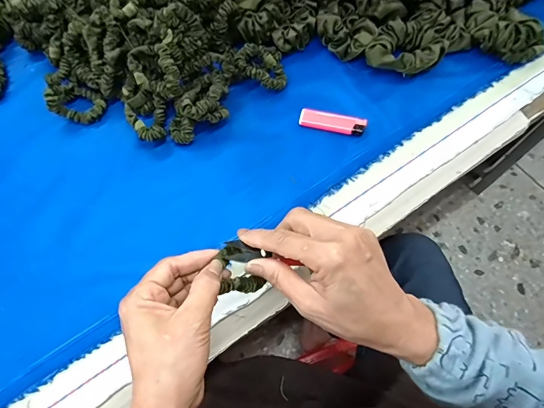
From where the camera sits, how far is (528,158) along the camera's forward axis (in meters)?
1.430

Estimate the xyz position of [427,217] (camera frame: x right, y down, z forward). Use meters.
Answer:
(0.520, 0.044, 1.286)

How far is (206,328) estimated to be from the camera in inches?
10.27

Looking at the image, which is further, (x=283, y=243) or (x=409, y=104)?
(x=409, y=104)

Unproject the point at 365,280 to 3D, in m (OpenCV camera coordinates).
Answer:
(0.066, 0.054, 0.270)

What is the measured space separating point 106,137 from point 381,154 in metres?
0.351

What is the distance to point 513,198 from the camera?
135.9 cm

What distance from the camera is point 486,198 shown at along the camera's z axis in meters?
1.361

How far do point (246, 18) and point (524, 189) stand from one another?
1.289m

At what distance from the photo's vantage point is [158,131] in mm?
446

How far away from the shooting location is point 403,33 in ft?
1.659

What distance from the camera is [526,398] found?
0.288 m

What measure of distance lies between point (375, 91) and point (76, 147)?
0.398 m

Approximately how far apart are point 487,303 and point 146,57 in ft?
3.875

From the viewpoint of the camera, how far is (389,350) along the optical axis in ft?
0.918

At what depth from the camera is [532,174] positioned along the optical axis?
140.7 centimetres

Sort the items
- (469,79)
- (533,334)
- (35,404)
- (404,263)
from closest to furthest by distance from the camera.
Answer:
(35,404)
(469,79)
(404,263)
(533,334)

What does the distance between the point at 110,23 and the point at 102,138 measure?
5.51 inches

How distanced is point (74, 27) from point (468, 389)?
54.6cm

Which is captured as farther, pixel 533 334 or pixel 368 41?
pixel 533 334

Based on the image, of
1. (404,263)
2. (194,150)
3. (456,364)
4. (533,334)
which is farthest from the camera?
(533,334)

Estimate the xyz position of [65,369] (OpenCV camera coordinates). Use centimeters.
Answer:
(-19.7, 15.8, 35.2)

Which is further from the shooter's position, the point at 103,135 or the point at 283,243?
the point at 103,135
